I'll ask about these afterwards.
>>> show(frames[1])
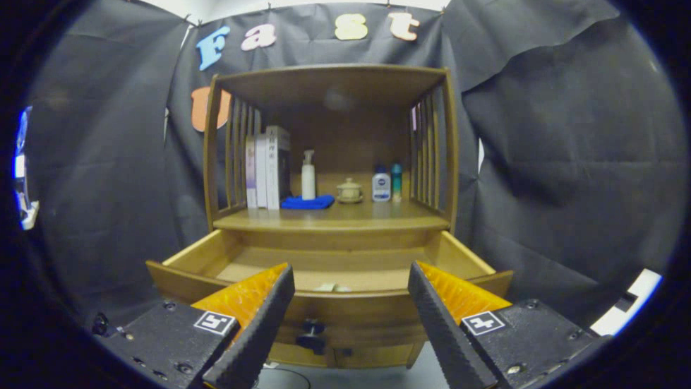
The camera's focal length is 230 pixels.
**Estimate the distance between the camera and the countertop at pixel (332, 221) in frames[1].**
approximately 52.5 cm

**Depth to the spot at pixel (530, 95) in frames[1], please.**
approximately 52.3 cm

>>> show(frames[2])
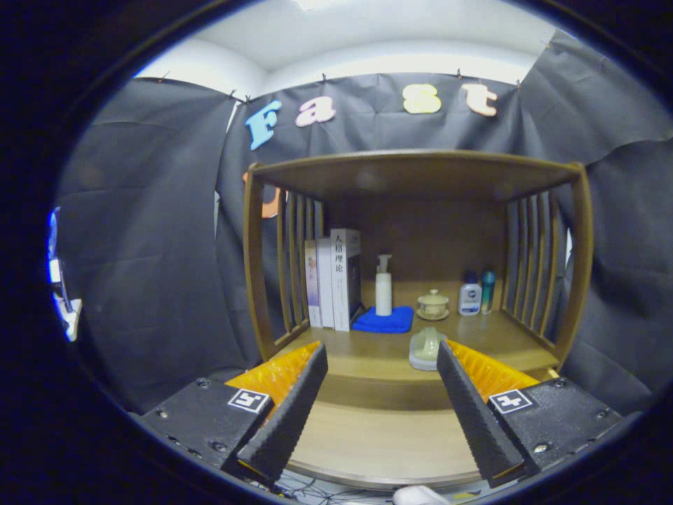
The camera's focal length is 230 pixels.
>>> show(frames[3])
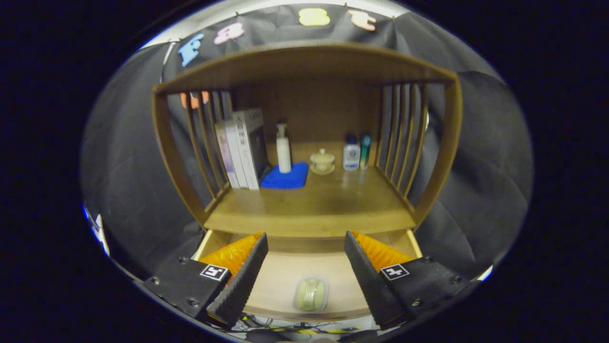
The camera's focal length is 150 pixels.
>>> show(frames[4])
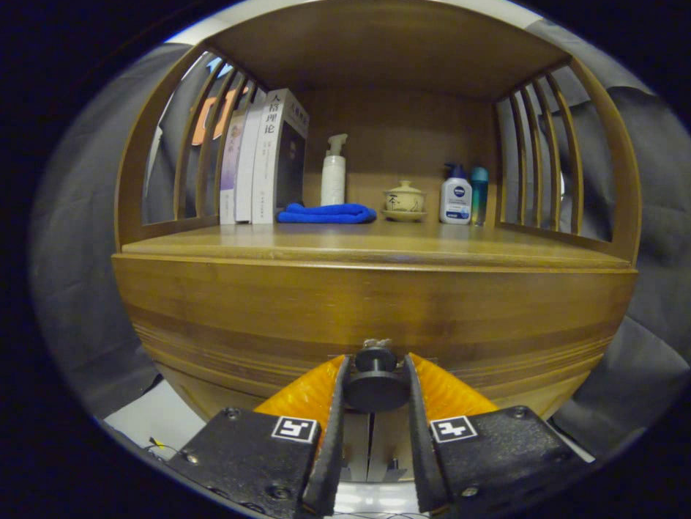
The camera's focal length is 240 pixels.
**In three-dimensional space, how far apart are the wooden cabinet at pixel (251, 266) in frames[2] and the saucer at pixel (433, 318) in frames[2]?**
approximately 44.6 cm

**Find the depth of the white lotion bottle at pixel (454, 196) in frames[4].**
approximately 39.9 cm

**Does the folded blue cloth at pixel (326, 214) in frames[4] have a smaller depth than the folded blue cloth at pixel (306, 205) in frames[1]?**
yes

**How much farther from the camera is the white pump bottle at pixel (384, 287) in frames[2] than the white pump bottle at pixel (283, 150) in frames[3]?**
8.5 cm

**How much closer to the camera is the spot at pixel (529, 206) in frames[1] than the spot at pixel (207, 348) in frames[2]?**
40.7 cm

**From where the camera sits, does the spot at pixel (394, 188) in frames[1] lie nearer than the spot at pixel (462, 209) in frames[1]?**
yes

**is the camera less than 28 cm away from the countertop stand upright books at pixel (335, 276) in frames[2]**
no

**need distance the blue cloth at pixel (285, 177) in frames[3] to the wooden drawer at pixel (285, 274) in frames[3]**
approximately 32.2 cm

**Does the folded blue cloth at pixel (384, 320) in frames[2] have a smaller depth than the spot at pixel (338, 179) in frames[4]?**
no

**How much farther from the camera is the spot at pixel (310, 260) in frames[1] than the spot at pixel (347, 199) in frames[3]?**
14.5 cm

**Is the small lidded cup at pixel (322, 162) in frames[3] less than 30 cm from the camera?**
no

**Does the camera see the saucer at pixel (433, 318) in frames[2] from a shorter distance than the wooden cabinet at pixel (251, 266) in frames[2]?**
no

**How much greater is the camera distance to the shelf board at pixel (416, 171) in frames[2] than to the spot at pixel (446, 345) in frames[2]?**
approximately 23.3 cm

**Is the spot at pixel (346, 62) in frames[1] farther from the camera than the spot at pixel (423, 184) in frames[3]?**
yes

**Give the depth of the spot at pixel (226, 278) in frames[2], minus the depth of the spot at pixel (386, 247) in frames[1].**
63.8 cm

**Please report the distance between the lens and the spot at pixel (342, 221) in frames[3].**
approximately 31.8 cm

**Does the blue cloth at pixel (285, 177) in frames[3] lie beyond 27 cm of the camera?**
yes

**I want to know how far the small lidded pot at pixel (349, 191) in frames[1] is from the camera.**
approximately 71.5 cm

